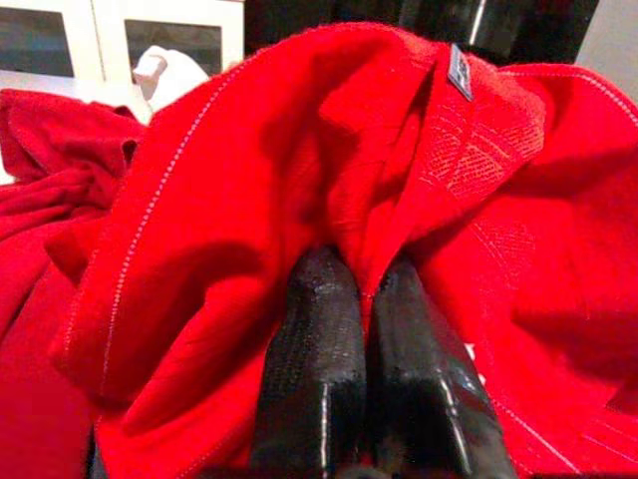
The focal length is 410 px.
the spot at pixel (539, 389) camera depth - 0.096 m
lens-to-spot at pixel (554, 323) distance - 0.099 m
depth at the spot at pixel (393, 108) - 0.079 m
the spot at pixel (520, 411) depth estimate - 0.092 m
measured depth of the spot at pixel (325, 180) - 0.086 m
spatial distance the spot at pixel (325, 180) to the spot at pixel (539, 389) - 0.071 m
depth to the spot at pixel (202, 117) - 0.076 m
the spot at pixel (304, 121) depth from viewpoint - 0.084 m
